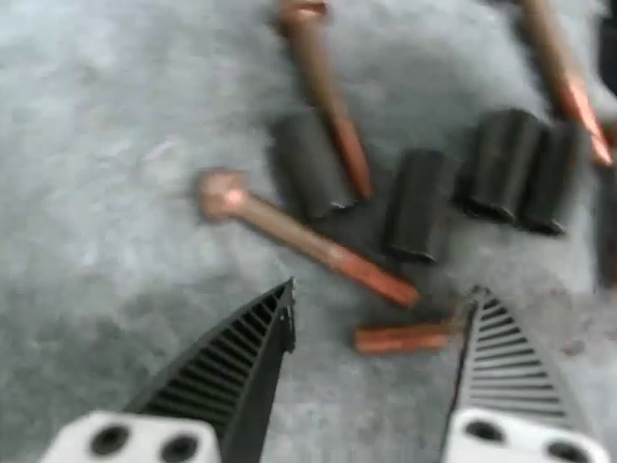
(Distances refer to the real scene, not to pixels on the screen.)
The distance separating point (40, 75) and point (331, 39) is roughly 9.9 centimeters.
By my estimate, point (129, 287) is 13.7 centimeters from the camera.
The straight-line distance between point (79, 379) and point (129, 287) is 3.0 centimeters.
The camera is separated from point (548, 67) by 15.5 centimeters.
